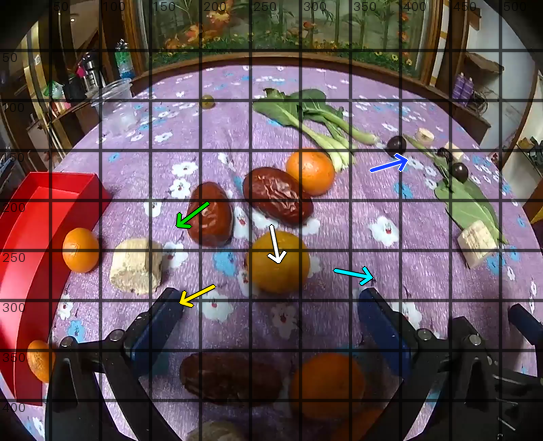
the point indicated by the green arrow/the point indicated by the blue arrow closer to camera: the point indicated by the green arrow
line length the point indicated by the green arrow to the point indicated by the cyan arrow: 13.7 centimetres
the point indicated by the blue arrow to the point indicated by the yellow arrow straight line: 25.7 centimetres
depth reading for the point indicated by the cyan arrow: 11.8 centimetres
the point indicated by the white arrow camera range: 9.8 centimetres
